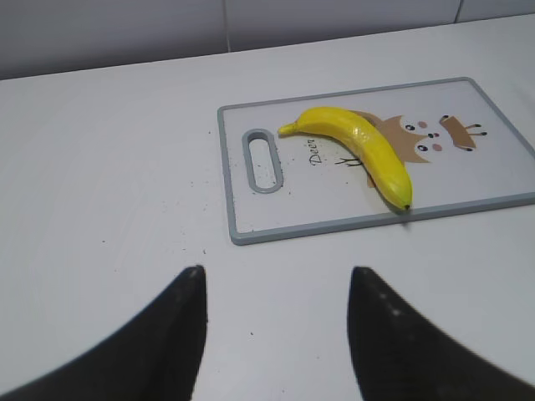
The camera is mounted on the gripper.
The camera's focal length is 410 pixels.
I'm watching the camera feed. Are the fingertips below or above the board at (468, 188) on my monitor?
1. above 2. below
2. below
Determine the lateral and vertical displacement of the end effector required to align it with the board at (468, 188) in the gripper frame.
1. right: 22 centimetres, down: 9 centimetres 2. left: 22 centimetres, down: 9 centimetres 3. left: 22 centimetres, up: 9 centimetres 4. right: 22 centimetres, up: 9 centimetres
1. right: 22 centimetres, down: 9 centimetres
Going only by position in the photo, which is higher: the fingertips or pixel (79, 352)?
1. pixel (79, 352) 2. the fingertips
2. the fingertips
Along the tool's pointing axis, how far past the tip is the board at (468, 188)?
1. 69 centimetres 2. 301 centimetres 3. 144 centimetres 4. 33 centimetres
4. 33 centimetres
